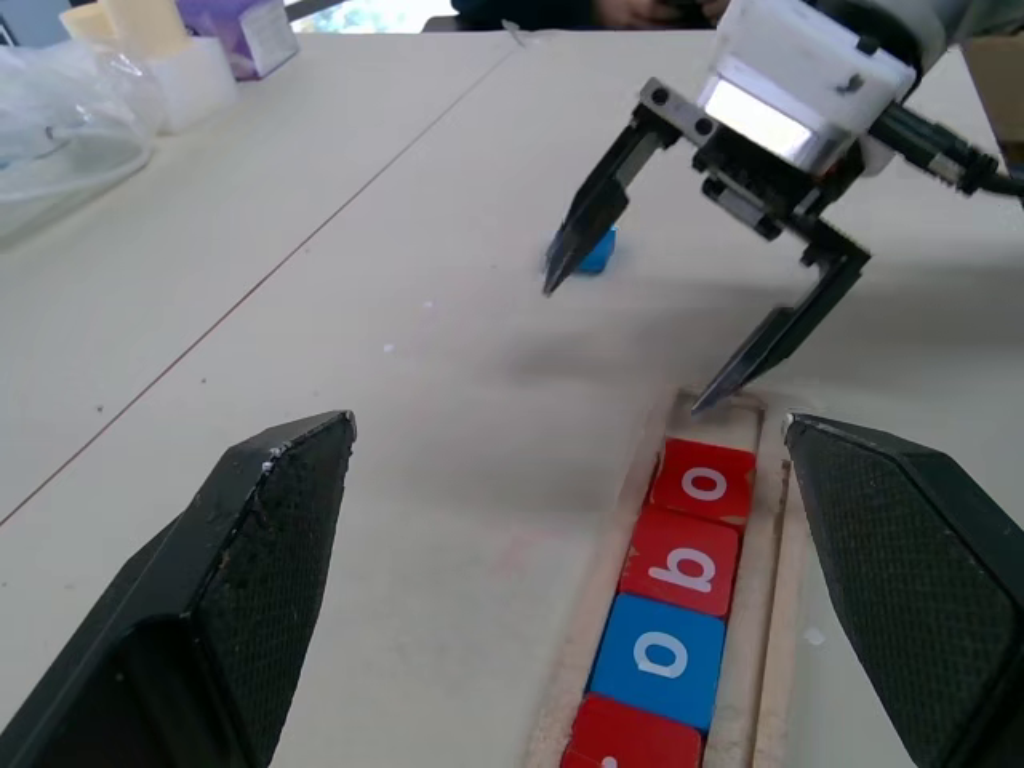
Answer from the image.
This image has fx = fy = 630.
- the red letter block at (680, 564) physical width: 31mm.
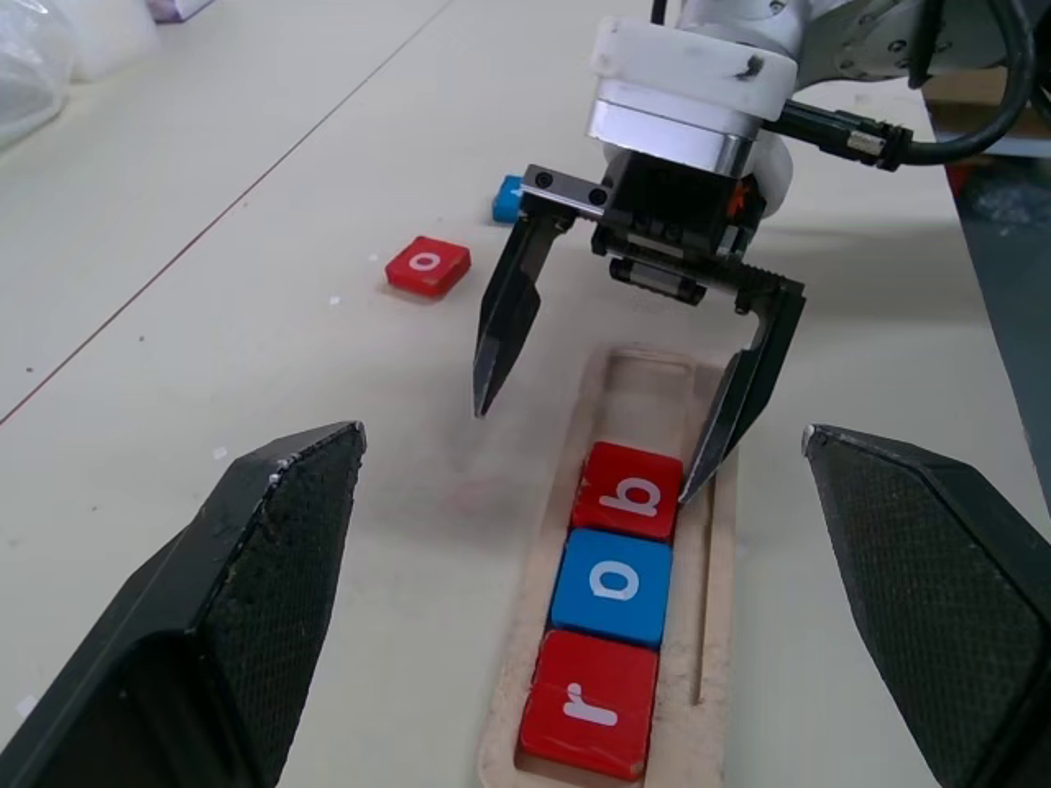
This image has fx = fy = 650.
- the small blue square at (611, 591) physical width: 32mm.
